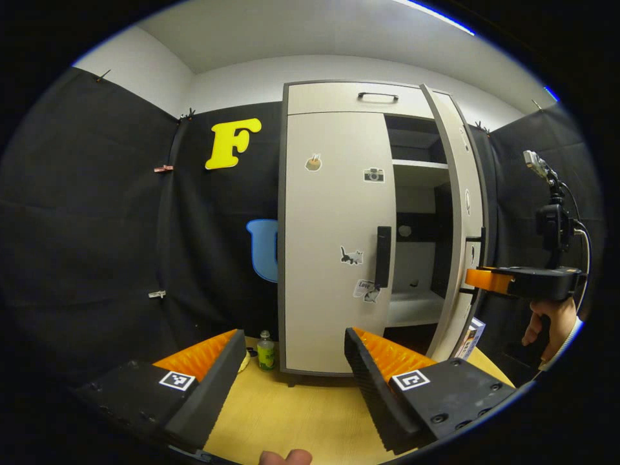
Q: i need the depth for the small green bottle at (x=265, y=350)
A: 64.0 cm.
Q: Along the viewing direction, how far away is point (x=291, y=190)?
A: 47.3 cm.
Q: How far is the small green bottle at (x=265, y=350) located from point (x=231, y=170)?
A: 89.8 cm.
